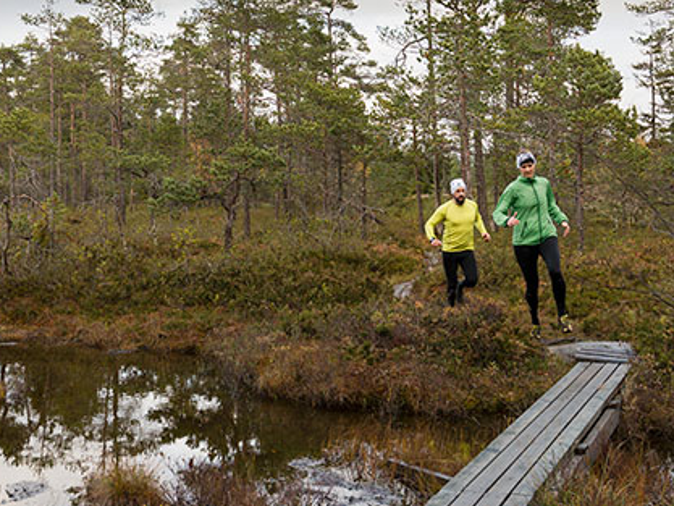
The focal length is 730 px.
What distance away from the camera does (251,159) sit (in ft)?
63.8

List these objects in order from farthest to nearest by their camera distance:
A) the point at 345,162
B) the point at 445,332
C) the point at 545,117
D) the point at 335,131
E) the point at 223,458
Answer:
the point at 345,162 > the point at 335,131 > the point at 545,117 > the point at 445,332 > the point at 223,458

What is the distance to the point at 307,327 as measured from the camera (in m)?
14.1

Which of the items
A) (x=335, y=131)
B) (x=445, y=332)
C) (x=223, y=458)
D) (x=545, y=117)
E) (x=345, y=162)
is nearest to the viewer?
(x=223, y=458)

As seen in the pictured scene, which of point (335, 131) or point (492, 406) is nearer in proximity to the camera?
point (492, 406)

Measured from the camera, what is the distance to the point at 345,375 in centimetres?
1196

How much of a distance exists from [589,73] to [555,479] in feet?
49.2

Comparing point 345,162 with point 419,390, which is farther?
point 345,162

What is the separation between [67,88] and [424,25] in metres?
27.5

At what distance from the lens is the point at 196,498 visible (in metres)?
7.73

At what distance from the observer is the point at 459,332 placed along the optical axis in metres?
11.9

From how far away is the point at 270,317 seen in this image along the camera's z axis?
15.4 meters

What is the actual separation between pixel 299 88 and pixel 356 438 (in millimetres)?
18042

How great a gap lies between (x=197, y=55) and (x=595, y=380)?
17439 millimetres

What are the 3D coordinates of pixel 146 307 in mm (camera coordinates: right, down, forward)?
(-4451, 1239, 16823)

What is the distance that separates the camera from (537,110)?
19269 millimetres

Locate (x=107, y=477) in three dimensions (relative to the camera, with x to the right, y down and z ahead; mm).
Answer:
(-2481, 2358, 7982)

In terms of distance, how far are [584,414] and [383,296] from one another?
646cm

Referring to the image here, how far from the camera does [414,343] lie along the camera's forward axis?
12193mm

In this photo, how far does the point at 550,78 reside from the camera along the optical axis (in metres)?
19.7

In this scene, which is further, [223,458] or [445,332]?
[445,332]

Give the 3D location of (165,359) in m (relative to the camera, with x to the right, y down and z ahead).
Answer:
(-3.47, 2.08, 14.75)

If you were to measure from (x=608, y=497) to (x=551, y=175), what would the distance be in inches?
689
